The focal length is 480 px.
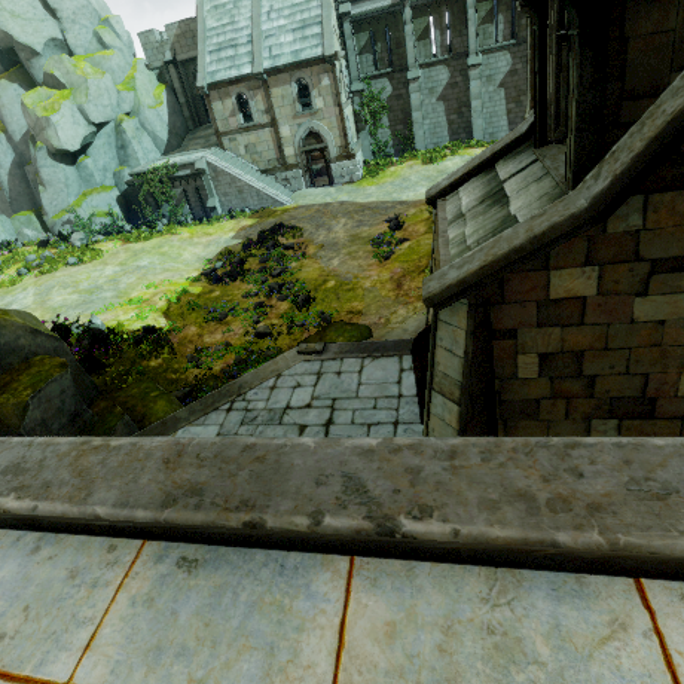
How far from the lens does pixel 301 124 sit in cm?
2852

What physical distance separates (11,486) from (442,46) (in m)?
33.7

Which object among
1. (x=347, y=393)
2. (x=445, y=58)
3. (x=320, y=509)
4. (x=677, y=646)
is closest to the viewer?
(x=677, y=646)

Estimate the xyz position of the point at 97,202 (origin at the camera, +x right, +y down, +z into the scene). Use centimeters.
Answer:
(-1660, -948, 3033)

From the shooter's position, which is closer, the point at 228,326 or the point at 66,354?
the point at 66,354

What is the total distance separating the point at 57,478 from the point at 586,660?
10.2ft

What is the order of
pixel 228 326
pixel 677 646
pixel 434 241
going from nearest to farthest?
pixel 677 646, pixel 434 241, pixel 228 326

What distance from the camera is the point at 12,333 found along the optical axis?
10.9 metres

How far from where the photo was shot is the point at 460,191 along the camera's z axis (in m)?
9.38

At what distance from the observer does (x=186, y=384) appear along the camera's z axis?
48.6ft

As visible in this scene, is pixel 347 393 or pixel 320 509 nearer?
pixel 320 509

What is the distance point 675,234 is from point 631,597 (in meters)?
4.90

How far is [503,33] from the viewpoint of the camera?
93.1 ft

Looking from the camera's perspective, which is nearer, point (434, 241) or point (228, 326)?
point (434, 241)

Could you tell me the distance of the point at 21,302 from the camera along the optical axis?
20075 mm

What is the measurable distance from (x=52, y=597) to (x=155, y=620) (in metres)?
0.71

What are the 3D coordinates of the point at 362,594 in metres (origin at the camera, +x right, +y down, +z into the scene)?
(0.09, 1.22, 2.46)

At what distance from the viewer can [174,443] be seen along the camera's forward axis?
10.6 ft

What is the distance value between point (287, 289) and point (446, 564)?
17.0 metres

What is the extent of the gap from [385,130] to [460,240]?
27744mm

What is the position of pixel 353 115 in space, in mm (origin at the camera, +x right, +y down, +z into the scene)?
(699, -15538, 31397)

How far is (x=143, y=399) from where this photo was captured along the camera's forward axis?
42.3 ft

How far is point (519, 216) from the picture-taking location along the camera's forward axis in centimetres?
682
